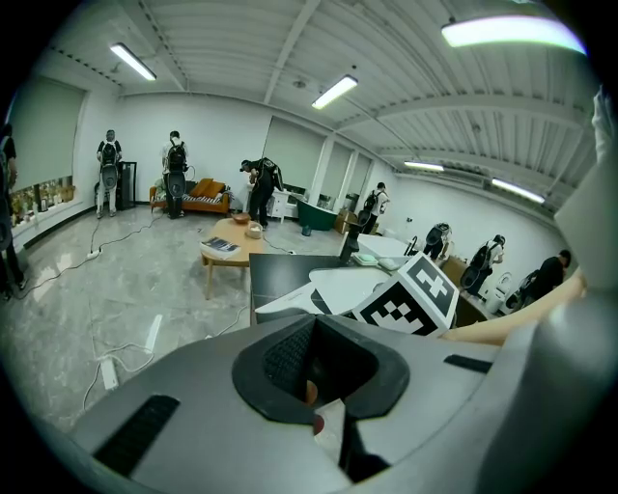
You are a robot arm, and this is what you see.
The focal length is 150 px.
What's the camera depth reading for the point at column 266, row 179?
=> 2.32 m.
What's the camera depth reading for the point at column 377, row 239?
=> 2.02 m.
What's the camera depth reading for the point at column 316, row 258?
=> 0.60 m.
What's the camera depth reading for the point at column 299, row 236?
=> 2.88 m.
